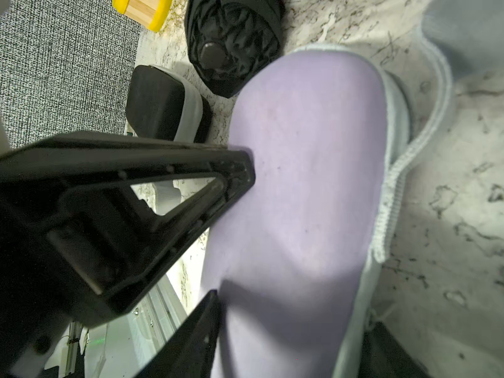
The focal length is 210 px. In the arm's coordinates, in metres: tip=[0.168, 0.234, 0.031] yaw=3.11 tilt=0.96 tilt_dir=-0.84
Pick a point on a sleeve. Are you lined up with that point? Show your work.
Sleeve: pixel (302, 196)
Going straight down, the gripper lands at: (284, 303)
Error right in the picture ≈ 0.022 m
Error up in the picture ≈ 0.043 m
Picture right, in the arm's axes = (cos(yaw), sin(yaw)) = (cos(3.11), sin(3.11)) = (-1.000, 0.032)
Picture up, in the arm's axes = (-sin(yaw), cos(yaw)) = (-0.032, -1.000)
Move = error right · picture right + error up · picture up = 0.022 · (-1.000, 0.032) + 0.043 · (-0.032, -1.000) = (-0.023, -0.042) m
Goal = tip + move = (0.168, 0.234) + (-0.023, -0.042) = (0.145, 0.192) m
Length of the move = √((-0.023)² + (-0.042)²) = 0.048 m
Lined up (within 0.02 m)? 0.048 ≥ 0.02, so no
